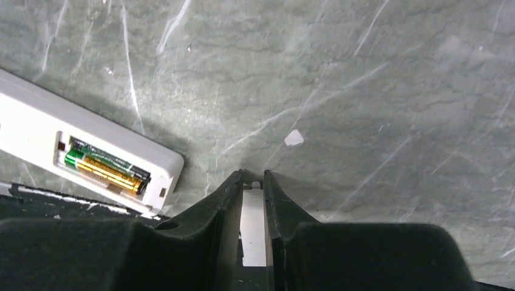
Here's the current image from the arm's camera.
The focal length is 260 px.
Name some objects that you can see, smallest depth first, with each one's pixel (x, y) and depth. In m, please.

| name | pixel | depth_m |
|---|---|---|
| white remote control | [39, 127] | 0.131 |
| battery | [83, 162] | 0.140 |

